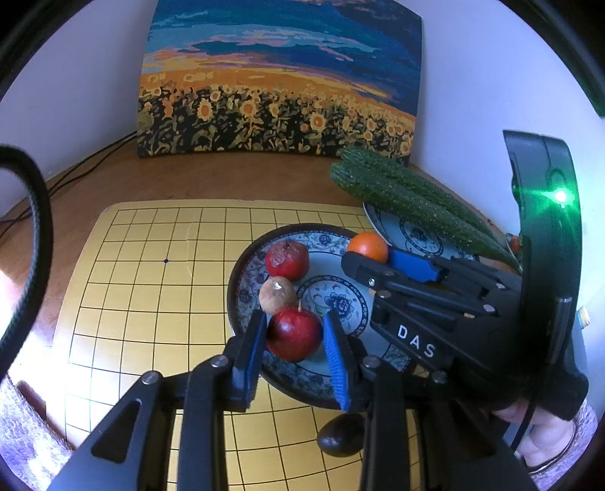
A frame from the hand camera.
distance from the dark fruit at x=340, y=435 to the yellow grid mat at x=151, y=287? About 0.153m.
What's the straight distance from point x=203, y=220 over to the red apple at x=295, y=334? About 0.139m.
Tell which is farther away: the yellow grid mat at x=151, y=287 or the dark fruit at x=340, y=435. The yellow grid mat.
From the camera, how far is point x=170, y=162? About 0.265m.
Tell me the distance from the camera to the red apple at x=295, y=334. About 0.115m.
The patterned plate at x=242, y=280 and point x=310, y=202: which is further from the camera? Point x=310, y=202.
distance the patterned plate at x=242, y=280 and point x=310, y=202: About 0.138m.
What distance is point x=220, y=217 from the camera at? About 0.206m.
